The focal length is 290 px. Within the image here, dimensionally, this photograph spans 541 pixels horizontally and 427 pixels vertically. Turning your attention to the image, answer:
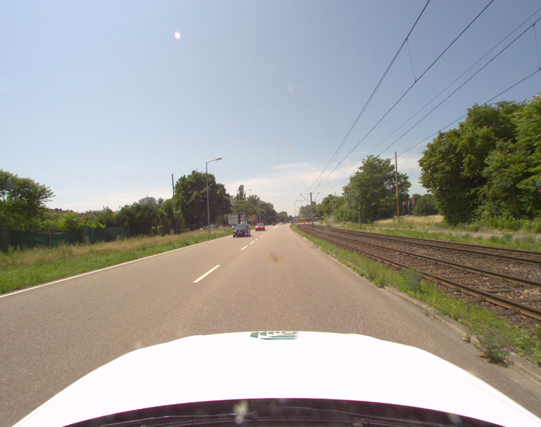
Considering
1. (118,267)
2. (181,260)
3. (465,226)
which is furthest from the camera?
(465,226)

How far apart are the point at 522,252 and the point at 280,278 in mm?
9198

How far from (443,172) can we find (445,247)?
59.2ft

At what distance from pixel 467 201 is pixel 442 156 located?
471 centimetres

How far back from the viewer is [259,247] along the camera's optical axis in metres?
18.2

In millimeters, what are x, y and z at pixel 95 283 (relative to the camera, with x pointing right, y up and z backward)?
(-4871, -1930, -8075)

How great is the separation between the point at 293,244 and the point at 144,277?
1244 centimetres

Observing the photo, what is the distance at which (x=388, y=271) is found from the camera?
841 cm

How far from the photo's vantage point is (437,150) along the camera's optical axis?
2893 cm

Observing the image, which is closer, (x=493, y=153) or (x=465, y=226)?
(x=493, y=153)

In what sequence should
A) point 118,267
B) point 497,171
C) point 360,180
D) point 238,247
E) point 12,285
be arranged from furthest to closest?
point 360,180 > point 497,171 > point 238,247 > point 118,267 > point 12,285

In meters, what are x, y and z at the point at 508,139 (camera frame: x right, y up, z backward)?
(21.09, 6.44, -26.24)

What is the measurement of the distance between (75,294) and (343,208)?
75.4m

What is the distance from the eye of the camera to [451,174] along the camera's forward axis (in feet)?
103

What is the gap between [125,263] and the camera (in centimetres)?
1265

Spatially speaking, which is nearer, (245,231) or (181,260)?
(181,260)

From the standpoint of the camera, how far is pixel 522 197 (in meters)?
22.2

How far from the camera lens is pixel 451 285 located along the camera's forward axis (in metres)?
6.45

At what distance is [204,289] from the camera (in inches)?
267

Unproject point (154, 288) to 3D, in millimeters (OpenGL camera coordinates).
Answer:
(-2865, -1827, -7187)

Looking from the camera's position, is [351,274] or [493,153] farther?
[493,153]

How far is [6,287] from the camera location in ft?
24.0

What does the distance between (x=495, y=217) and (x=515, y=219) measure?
2.14 meters
